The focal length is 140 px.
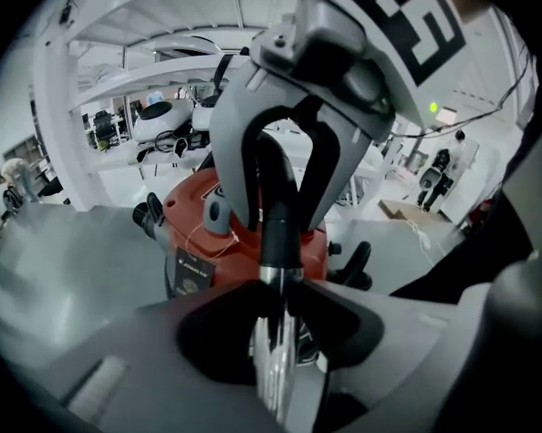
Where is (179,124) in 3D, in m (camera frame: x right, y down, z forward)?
(-0.468, -0.461, 0.542)

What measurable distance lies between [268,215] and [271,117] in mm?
76

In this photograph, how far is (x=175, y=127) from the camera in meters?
0.527

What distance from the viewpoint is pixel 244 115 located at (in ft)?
0.259

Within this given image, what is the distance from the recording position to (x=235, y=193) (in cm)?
10.8

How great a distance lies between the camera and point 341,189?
0.113 m

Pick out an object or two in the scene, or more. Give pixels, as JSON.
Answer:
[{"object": "bright metal wand", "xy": [270, 380]}]

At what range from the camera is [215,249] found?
144 mm

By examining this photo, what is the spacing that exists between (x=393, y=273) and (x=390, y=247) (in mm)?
216

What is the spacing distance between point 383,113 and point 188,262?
0.245 meters

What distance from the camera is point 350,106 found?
0.077 meters

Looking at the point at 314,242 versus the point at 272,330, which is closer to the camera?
the point at 272,330

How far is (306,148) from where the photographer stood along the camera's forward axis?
0.759 m

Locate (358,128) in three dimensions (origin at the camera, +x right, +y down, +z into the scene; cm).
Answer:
(7.1, -7.3, 8.9)

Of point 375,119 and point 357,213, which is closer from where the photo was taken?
point 375,119

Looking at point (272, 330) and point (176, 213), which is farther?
point (176, 213)

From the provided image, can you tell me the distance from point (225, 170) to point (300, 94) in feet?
0.256

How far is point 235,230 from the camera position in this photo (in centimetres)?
15.6
